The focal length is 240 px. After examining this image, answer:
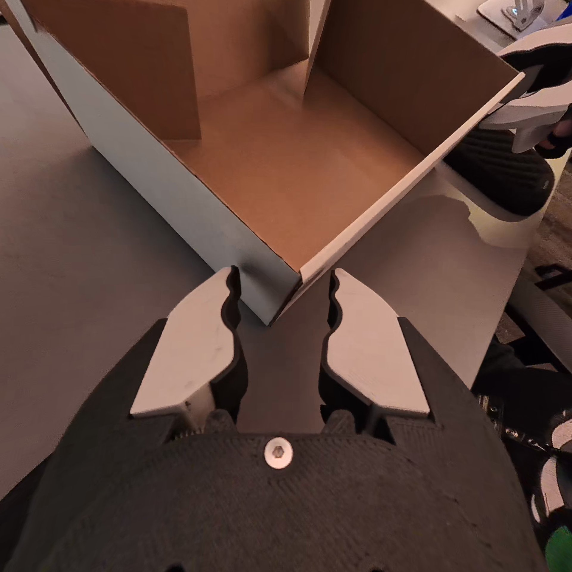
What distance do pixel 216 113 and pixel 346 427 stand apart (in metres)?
0.314

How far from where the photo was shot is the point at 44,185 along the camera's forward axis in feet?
0.648

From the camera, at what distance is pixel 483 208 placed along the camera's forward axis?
0.305m

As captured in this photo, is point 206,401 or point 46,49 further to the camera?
point 46,49

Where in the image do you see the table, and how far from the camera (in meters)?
(77, 247), 0.186 meters

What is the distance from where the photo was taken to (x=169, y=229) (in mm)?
207

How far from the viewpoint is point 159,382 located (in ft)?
0.223

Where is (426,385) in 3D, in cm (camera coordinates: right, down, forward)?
(3.9, 2.8, 6.7)

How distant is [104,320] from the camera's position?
17.2 cm

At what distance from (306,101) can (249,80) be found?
0.072 m

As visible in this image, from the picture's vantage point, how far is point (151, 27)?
16.2 centimetres

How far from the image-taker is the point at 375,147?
29.7 cm

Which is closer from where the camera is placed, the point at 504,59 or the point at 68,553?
the point at 68,553

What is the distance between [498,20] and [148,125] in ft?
3.150

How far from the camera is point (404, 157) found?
0.302 metres

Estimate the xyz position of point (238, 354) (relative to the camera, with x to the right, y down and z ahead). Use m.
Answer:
(-0.015, 0.022, 0.076)

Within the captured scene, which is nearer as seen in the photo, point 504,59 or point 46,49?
point 46,49

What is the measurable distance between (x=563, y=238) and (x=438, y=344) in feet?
6.528
